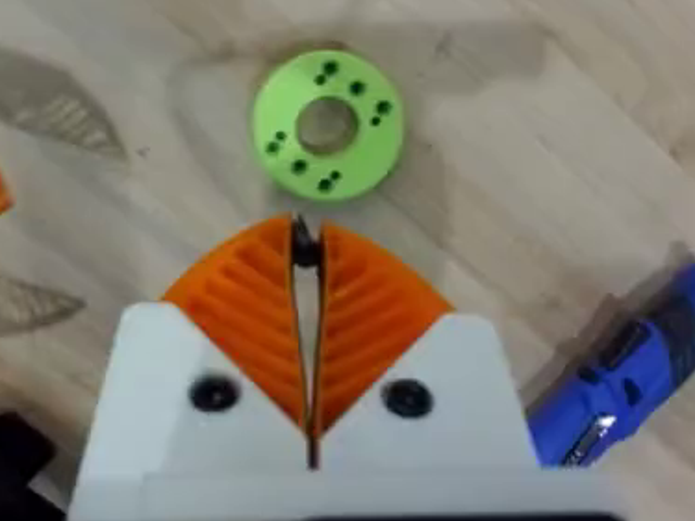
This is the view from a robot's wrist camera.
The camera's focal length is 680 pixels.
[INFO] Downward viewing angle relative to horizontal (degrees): 71 degrees
